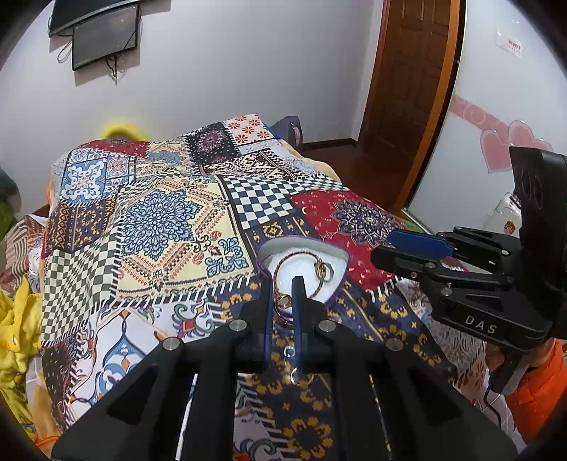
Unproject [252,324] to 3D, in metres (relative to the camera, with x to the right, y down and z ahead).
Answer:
(-0.013, 0.038, 0.080)

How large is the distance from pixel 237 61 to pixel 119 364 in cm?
149.1

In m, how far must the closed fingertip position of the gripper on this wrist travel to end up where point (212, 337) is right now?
0.067

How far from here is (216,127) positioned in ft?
2.154

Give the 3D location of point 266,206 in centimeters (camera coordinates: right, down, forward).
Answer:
(-2.7, -3.3, 33.3)

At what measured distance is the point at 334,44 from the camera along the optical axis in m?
1.231

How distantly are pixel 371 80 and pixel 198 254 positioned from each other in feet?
7.014

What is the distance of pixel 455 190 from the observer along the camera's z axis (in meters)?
0.849

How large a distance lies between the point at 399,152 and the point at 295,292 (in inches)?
76.79

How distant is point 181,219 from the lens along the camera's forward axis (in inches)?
10.93

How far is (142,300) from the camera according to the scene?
189mm

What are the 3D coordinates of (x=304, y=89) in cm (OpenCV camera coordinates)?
(15.8, -107.0, 143.3)

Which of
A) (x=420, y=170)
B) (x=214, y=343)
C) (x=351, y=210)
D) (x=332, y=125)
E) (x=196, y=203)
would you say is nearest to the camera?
(x=214, y=343)

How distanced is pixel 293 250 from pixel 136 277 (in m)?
0.189

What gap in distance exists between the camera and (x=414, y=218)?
115.3 centimetres

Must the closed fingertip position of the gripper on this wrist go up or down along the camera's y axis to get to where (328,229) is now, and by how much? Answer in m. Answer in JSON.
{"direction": "up", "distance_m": 0.034}

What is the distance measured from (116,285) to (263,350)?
0.222m

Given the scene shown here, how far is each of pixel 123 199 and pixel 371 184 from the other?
1.673 meters

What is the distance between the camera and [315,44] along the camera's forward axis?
117.7 cm

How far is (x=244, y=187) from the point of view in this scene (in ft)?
1.153

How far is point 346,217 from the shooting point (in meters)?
0.317

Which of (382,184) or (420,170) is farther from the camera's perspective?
(382,184)

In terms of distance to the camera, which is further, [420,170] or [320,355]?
[420,170]

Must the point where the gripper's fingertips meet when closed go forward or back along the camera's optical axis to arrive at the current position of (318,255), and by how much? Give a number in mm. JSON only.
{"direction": "forward", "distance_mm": 104}

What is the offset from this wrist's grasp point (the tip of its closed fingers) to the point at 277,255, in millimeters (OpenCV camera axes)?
(-7, -5, 107)

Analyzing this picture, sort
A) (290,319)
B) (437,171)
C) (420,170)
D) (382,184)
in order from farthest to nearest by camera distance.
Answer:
(382,184)
(420,170)
(437,171)
(290,319)

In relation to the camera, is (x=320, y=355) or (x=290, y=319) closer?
(x=320, y=355)
